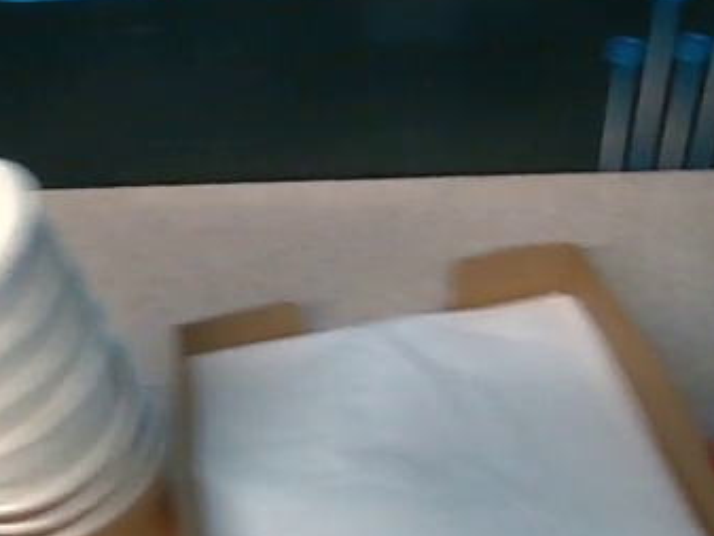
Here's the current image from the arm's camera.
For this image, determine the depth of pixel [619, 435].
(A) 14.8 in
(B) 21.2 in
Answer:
A
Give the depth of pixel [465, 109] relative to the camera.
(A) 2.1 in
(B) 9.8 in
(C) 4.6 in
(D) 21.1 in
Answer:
D
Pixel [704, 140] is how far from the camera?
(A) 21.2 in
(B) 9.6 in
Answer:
A
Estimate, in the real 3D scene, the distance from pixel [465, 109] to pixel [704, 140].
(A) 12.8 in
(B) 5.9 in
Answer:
B
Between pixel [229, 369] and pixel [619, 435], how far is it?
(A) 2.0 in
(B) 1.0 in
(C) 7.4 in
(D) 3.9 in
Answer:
C
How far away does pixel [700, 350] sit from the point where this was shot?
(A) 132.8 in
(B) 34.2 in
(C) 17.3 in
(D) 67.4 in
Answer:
C
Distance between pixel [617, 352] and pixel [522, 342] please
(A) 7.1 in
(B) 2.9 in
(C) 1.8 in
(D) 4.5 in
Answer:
C
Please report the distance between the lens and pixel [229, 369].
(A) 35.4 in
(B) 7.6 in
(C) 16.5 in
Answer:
C
